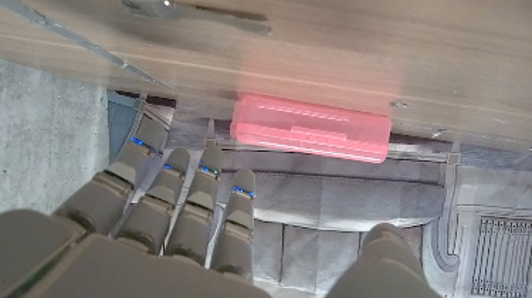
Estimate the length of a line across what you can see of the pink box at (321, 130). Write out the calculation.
Real size ≈ 20.8 cm
Edges: (233, 116), (388, 141)
Size in the image = √((388 − 233)² + (141 − 116)²) = 157 px
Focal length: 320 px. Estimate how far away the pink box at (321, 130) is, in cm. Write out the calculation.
Depth = focal length × real size / size in the image = 320 × 20.8 / 157 = 42.4 cm
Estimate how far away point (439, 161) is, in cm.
79.1
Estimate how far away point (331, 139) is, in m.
0.404
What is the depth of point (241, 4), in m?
0.119
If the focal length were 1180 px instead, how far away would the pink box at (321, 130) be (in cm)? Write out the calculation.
Depth = focal length × real size / size in the image = 1180 × 20.8 / 157 = 156.3 cm
